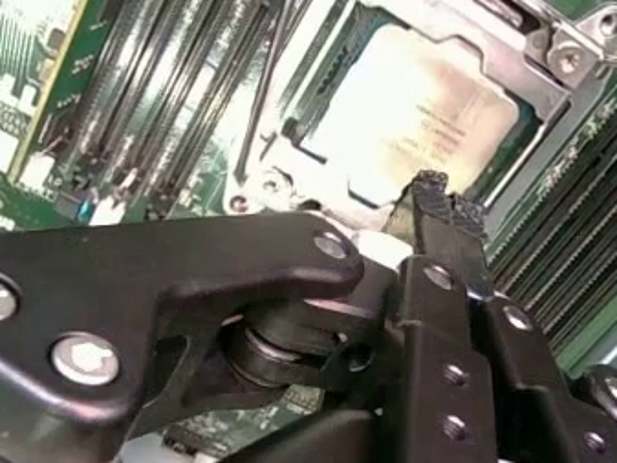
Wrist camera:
> Where along the depth axis is the spot at x=535, y=438, counting from the camera in meters?
0.092
> Find the depth of the spot at x=330, y=403. In meters, please.
0.114
> depth of the spot at x=334, y=194
In meters, please.
0.200
> At what distance from the camera does the spot at x=141, y=269 appear in meters?
0.088
> Of the spot at x=11, y=456 and the spot at x=346, y=81, is the latter farther from the camera? Reply YES or NO.
YES
> how far away is the spot at x=57, y=119 from the camera in this shot
In meters, please.
0.183
